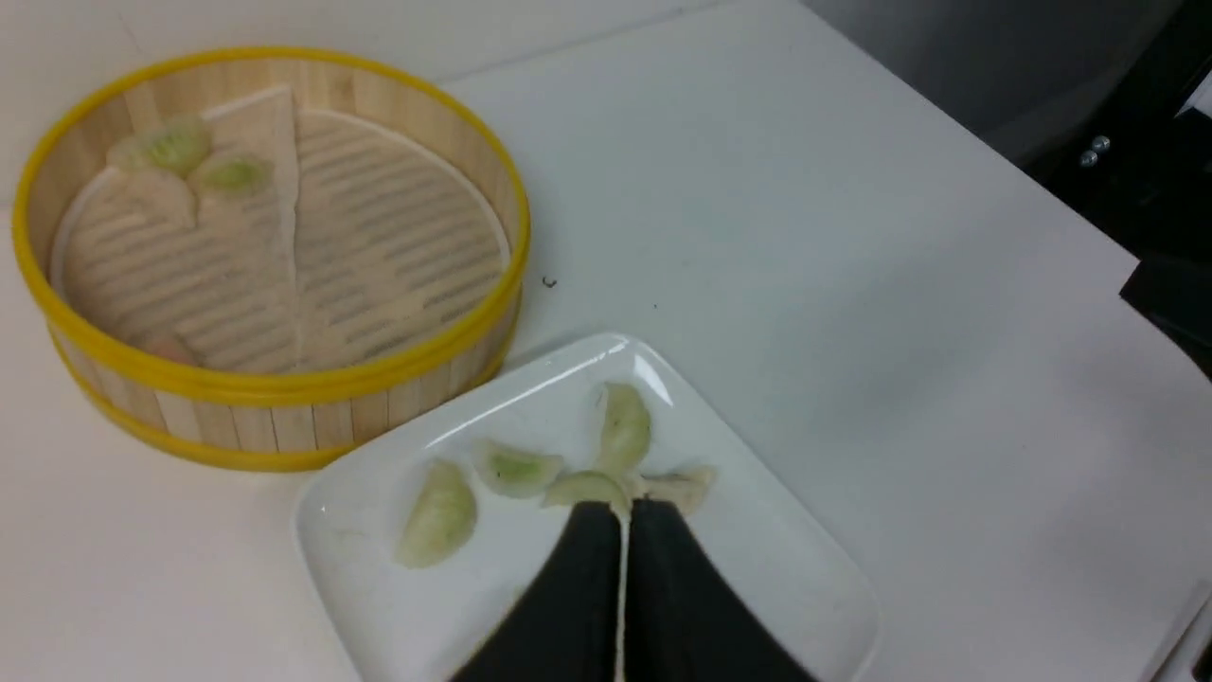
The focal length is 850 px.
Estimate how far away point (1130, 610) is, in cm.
49.4
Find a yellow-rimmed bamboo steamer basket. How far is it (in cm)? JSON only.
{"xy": [238, 415], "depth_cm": 40.0}
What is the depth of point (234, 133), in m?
0.533
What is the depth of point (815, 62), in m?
0.804
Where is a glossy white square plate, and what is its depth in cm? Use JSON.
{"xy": [414, 617], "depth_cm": 40.3}
